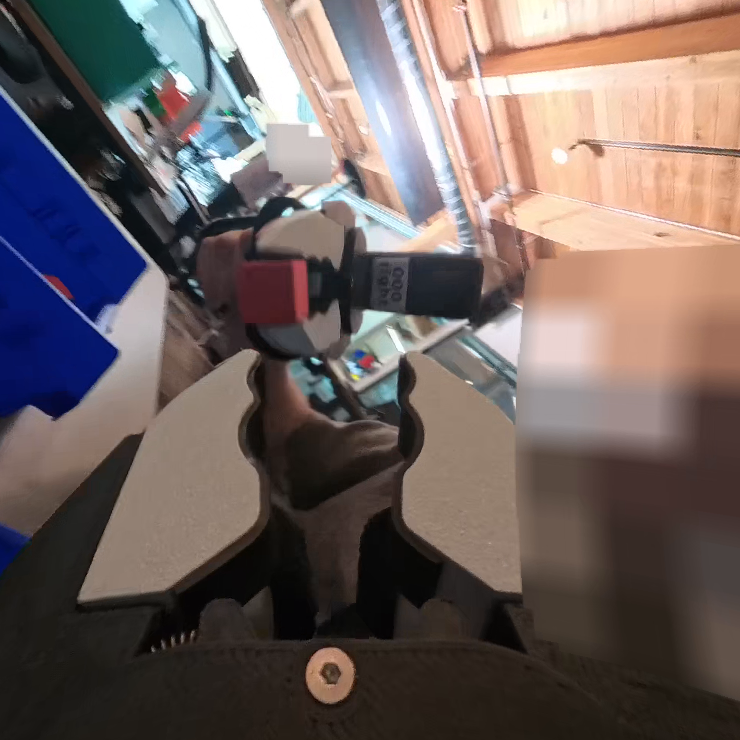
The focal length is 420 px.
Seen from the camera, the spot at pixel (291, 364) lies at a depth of 3691 mm.
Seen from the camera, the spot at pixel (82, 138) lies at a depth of 1742 mm.
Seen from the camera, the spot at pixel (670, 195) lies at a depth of 3173 mm.
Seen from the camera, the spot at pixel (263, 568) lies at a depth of 70 mm.
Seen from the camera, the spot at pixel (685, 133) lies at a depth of 2823 mm.
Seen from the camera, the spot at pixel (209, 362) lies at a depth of 3258 mm.
